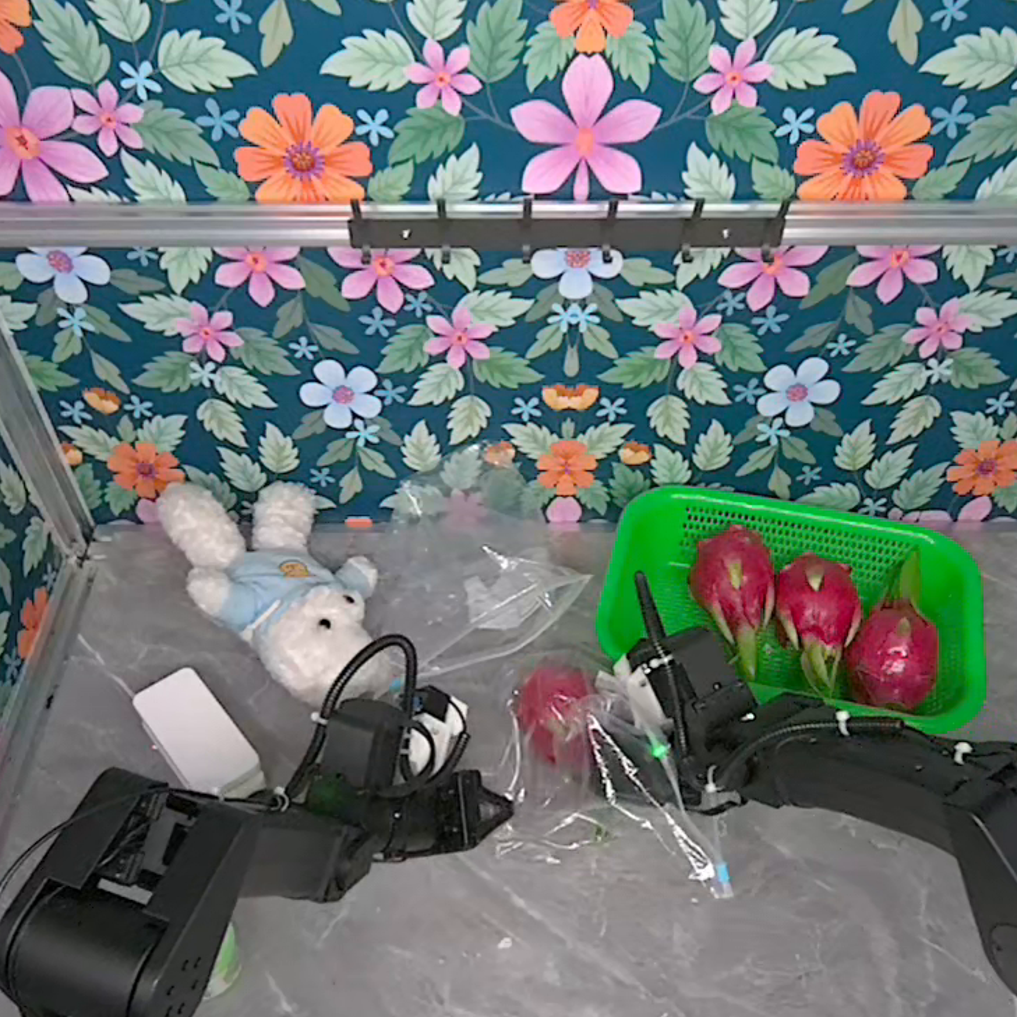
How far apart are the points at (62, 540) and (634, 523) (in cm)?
68.7
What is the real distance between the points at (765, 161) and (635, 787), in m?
0.572
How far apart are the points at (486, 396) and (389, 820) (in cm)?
50.4
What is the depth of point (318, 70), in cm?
85.1
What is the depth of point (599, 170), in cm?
92.4
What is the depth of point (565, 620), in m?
1.023
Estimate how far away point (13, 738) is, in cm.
109.7
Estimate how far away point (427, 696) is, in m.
0.909
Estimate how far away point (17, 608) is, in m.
1.153
